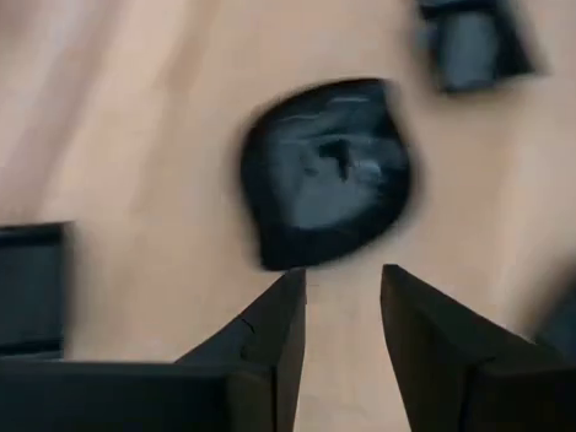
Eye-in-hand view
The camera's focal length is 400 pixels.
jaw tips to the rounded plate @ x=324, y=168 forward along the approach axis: 9.7 cm
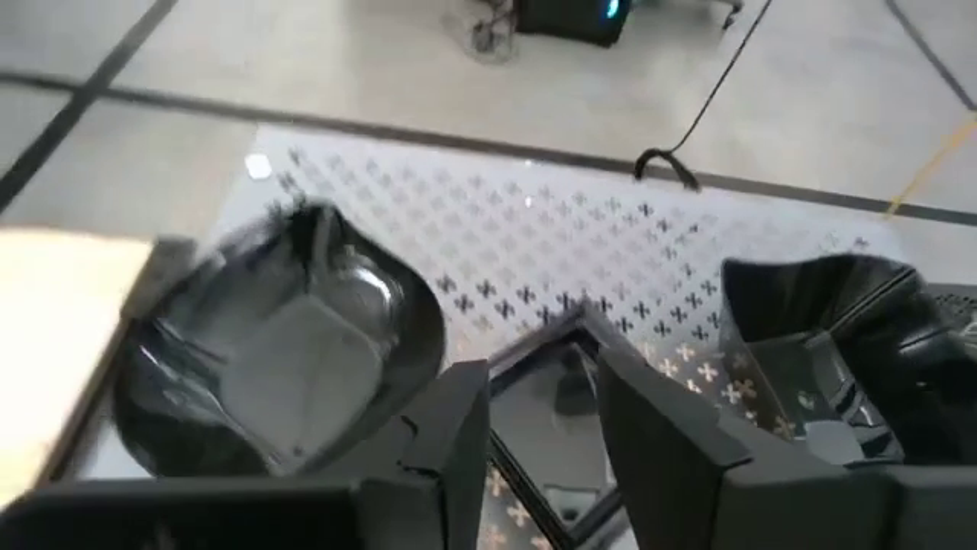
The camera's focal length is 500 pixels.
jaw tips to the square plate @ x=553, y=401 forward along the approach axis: 4.7 cm
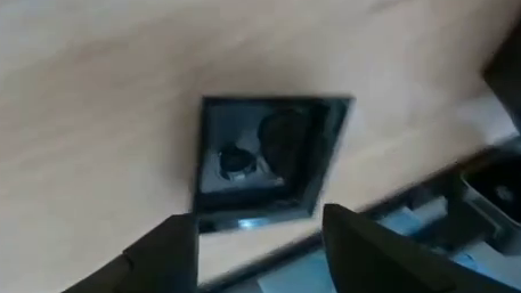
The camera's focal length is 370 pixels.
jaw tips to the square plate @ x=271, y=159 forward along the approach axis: 4.7 cm
